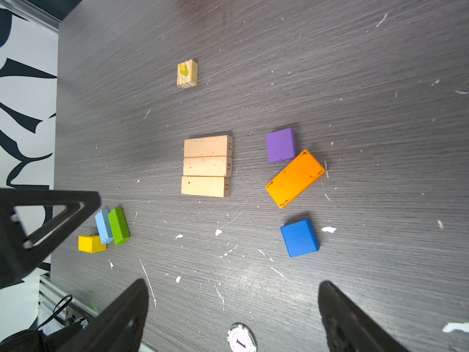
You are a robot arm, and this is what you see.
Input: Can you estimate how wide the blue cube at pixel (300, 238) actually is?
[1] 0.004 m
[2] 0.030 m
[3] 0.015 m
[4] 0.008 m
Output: [2]
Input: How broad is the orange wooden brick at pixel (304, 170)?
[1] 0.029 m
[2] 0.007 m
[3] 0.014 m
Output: [1]
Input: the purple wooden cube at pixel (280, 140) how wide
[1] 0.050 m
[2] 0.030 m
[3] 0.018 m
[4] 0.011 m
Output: [2]
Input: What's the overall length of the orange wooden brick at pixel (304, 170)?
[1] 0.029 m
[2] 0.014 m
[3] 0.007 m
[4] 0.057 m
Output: [4]
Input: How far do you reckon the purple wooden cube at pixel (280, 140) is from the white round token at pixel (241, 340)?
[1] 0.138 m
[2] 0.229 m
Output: [2]
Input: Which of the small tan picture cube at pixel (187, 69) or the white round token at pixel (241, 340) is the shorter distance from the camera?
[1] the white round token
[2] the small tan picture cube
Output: [1]
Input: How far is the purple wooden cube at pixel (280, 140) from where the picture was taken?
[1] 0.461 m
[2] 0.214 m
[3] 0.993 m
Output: [2]
